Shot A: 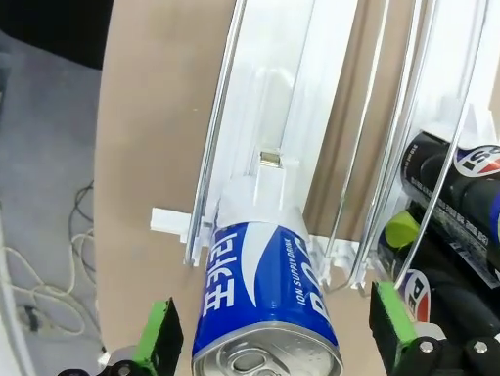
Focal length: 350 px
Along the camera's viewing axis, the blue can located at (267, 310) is 109 mm out.
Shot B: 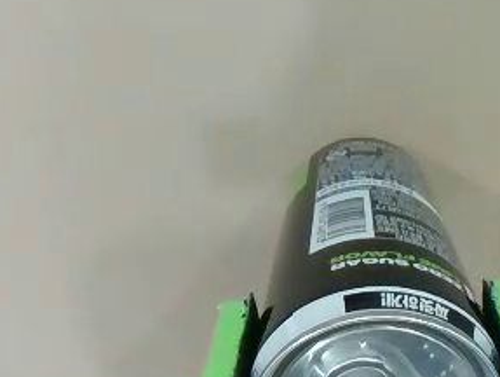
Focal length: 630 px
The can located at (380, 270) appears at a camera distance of 120 mm.
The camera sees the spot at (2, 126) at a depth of 273 mm.
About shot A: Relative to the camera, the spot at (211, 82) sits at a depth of 212 mm.
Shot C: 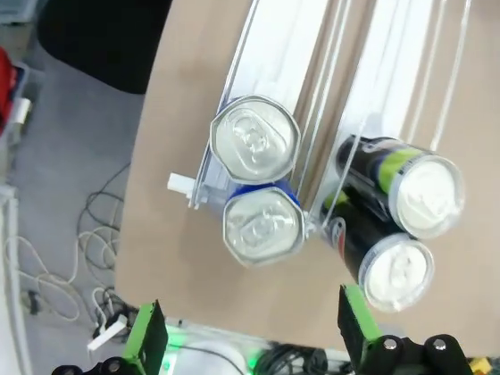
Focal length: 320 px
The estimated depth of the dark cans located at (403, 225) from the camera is 193 mm.
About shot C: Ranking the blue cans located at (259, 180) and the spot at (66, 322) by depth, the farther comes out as the spot at (66, 322).
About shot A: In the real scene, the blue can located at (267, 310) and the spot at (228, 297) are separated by 17 mm, point to point.
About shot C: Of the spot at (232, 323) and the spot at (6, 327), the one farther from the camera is the spot at (6, 327).
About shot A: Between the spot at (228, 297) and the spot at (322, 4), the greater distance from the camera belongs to the spot at (322, 4).
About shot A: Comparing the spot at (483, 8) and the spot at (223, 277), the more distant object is the spot at (483, 8).
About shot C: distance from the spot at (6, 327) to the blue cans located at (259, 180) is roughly 1875 mm
